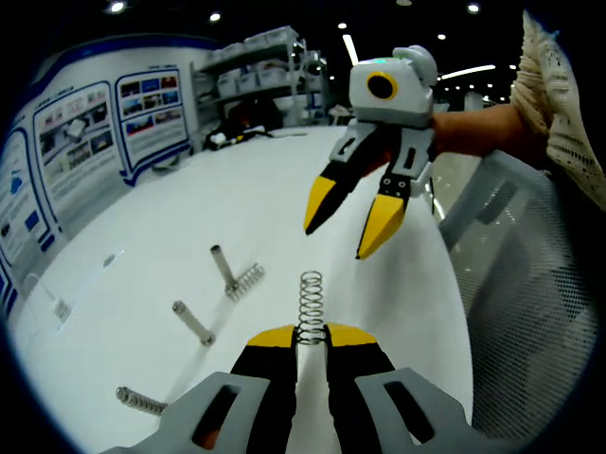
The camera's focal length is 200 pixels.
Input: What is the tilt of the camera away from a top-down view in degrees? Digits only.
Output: 56
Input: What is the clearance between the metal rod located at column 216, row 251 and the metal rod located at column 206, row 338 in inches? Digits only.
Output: 2.4
